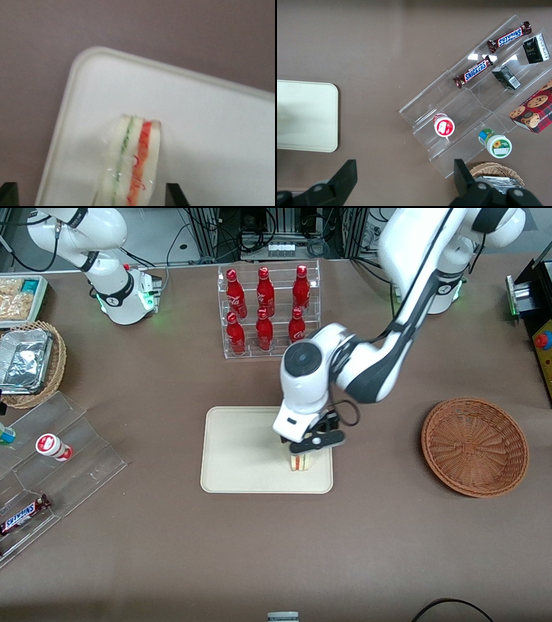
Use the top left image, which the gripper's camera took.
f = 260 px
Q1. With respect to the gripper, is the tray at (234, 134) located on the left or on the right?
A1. right

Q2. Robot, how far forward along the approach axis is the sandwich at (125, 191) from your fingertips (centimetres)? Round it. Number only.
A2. 8

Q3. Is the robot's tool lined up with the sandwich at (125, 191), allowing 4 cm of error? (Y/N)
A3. N

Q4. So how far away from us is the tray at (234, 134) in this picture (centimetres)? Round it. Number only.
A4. 32

